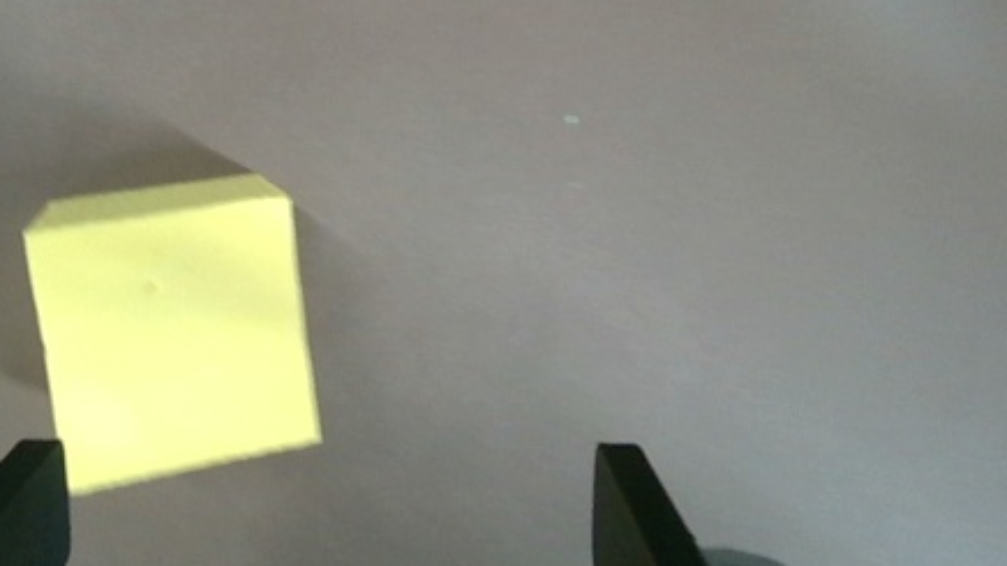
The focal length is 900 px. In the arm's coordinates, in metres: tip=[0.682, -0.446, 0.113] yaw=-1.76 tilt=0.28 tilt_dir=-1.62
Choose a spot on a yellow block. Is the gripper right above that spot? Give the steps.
Yellow block: pixel (165, 285)
Where the gripper would land: (283, 404)
Gap right in the image ≈ -0.026 m
Gap up in the image ≈ 0.032 m
Image right, in the arm's axes = (cos(yaw), sin(yaw)) = (cos(-1.76), sin(-1.76)) = (-0.188, -0.982)
Image up, in the arm's axes = (-sin(yaw), cos(yaw)) = (0.982, -0.188)
Move = gap right × image right + gap up × image up = -0.026 × (-0.188, -0.982) + 0.032 × (0.982, -0.188) = (0.036, 0.020) m
Goal = tip + move = (0.682, -0.446) + (0.036, 0.020) = (0.718, -0.426) m
Length of the move = √(0.036² + 0.020²) = 0.041 m
Lined up (within 0.02 m)? 0.041 ≥ 0.02, so no
